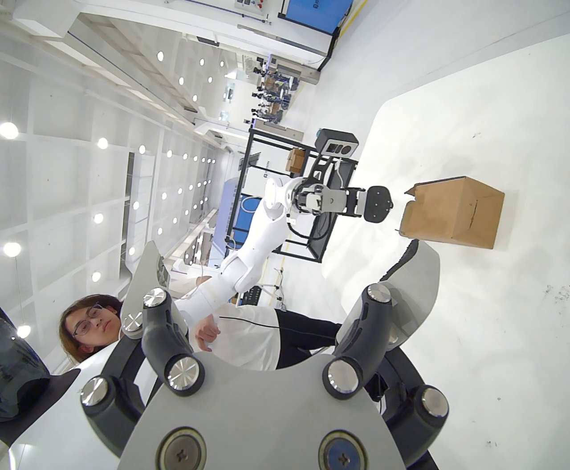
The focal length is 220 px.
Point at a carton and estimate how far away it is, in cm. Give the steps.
Location: (453, 217)
Edges: (447, 243), (457, 177)
Span in pixels = √((457 − 447)² + (243 − 177)²) = 67 px
Real span ≈ 9.0 cm
Distance = focal length × real span / span in pixels = 220 × 9.0 / 67 = 29.6 cm
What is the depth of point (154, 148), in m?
4.70
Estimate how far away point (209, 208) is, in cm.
624.1
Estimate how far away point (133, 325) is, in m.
0.08
